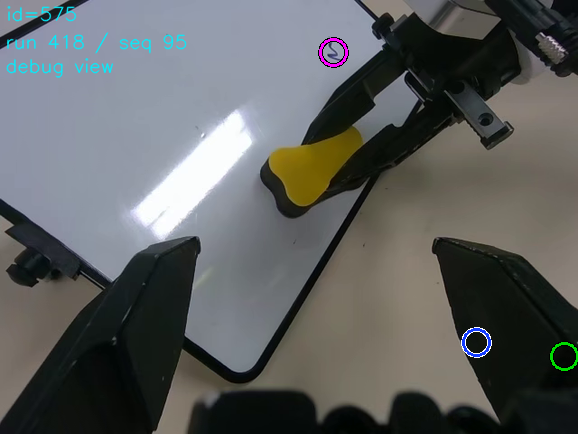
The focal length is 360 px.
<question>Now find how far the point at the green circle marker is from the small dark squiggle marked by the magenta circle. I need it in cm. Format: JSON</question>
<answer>{"result_cm": 22.5}</answer>
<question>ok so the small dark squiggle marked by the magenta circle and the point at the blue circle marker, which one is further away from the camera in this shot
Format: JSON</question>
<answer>{"result": "small dark squiggle marked by the magenta circle"}</answer>
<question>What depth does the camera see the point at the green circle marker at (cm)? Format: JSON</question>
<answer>{"result_cm": 6.0}</answer>
